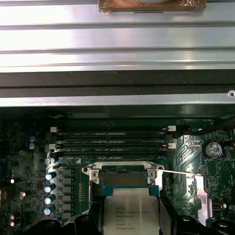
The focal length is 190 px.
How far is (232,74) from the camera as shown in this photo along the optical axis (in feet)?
0.331

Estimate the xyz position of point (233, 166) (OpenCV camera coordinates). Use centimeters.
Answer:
(14.7, 6.3, 24.1)

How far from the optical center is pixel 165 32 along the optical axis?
288mm

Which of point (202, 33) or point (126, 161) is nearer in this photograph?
point (126, 161)

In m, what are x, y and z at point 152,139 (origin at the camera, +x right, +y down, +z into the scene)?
(0.044, 0.027, 0.244)

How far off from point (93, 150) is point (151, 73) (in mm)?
165

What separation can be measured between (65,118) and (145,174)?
12.3 centimetres

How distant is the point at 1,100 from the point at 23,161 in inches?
6.61

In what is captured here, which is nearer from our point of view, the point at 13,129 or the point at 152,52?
the point at 13,129

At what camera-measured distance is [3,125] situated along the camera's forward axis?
25.4 cm

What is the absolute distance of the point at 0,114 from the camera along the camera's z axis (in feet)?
0.667

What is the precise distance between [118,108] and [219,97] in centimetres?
5.4

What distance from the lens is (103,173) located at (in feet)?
0.784

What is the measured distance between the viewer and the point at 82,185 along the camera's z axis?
0.241 m

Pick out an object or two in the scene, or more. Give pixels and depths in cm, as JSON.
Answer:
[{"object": "thin locking lever", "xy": [178, 172], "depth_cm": 24.0}, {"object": "cpu", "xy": [129, 215], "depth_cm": 13.9}]

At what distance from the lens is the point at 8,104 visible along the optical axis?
0.338ft

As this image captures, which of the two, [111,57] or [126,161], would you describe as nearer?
[126,161]

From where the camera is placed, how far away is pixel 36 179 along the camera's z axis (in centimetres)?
24.3
